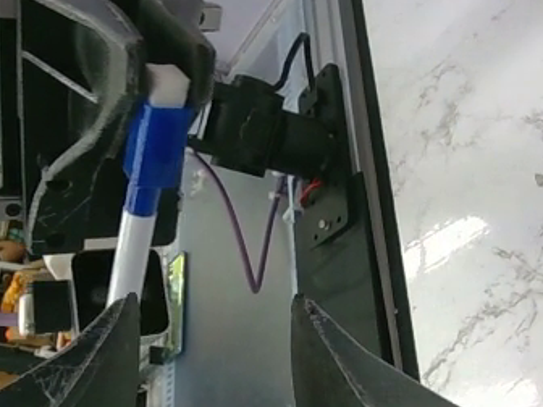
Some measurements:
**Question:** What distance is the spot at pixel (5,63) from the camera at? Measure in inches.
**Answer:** 8.8

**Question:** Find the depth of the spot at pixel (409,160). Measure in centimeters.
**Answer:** 55.0

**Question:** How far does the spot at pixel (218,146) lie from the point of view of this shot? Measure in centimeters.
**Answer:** 58.0

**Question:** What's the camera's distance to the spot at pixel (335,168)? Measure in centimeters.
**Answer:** 63.4

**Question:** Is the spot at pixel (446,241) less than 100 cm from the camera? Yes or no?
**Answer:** yes

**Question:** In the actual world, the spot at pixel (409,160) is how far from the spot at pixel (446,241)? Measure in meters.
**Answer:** 0.091

